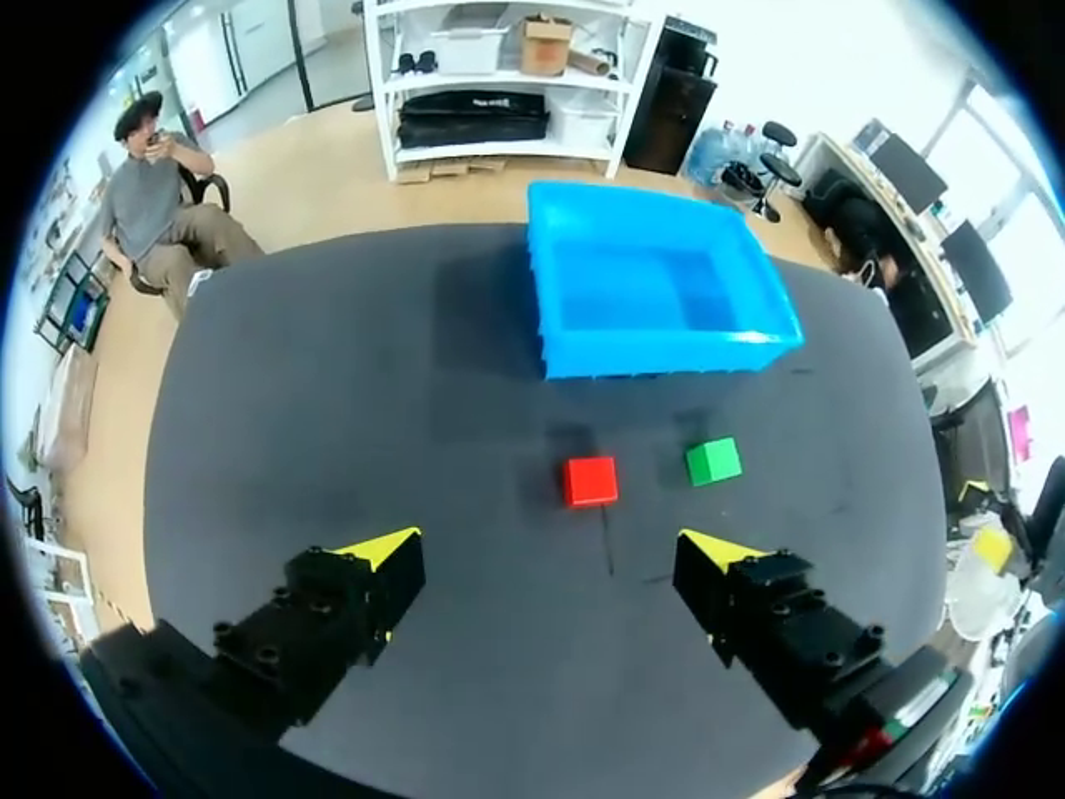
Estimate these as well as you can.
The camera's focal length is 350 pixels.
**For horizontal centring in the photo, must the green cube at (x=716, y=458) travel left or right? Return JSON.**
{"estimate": "left"}

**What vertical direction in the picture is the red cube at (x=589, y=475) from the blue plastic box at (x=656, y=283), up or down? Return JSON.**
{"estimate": "down"}

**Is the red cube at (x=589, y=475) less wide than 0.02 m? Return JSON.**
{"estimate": false}

